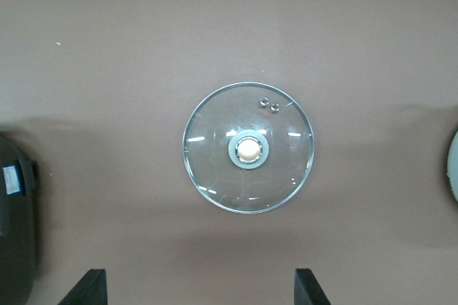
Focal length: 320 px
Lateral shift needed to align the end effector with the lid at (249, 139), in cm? Right by 5.6 cm.
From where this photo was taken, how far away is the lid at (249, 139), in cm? 54.5 cm.
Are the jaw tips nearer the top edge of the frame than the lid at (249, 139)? No.
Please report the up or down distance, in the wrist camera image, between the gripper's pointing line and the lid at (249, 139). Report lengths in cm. Up by 5.5 cm.
